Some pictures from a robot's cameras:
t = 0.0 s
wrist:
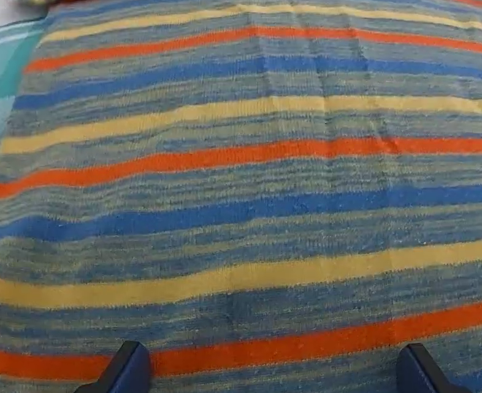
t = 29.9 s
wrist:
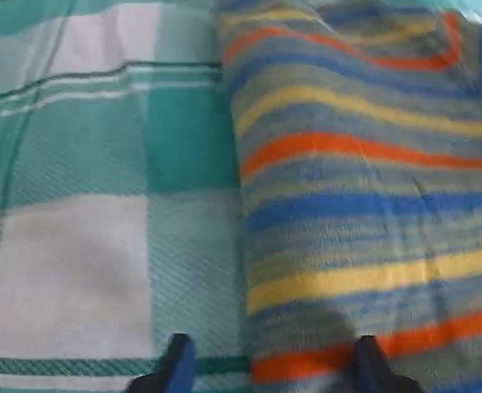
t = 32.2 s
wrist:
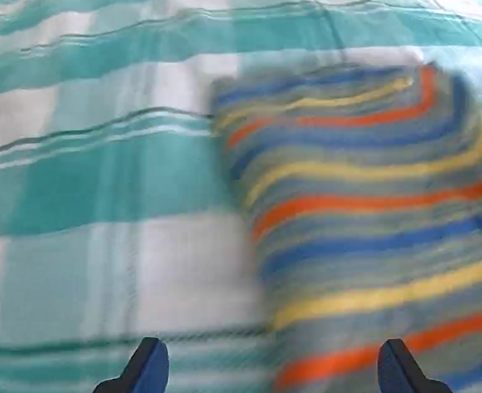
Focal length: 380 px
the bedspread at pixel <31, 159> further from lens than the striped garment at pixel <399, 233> Yes.
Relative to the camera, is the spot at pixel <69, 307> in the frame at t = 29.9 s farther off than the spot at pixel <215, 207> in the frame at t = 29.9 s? No.
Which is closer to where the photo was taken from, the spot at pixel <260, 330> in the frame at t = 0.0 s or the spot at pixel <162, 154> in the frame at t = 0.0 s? The spot at pixel <260, 330> in the frame at t = 0.0 s.
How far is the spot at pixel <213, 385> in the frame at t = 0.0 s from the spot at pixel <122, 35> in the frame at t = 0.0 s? Around 18.5 centimeters.
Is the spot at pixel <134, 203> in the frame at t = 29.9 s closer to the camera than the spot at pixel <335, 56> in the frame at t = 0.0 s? Yes.
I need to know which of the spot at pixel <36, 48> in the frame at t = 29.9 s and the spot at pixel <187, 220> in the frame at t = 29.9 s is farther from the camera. The spot at pixel <36, 48> in the frame at t = 29.9 s.
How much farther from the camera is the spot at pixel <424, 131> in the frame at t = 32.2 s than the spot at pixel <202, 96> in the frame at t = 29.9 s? 5.3 centimeters.
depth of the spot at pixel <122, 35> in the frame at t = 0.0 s Around 19.6 centimeters.
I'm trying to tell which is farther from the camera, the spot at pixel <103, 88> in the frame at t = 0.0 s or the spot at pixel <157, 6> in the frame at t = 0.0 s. The spot at pixel <157, 6> in the frame at t = 0.0 s.
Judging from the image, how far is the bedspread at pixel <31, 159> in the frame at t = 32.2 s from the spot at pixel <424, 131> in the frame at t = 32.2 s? Around 29.4 centimeters.
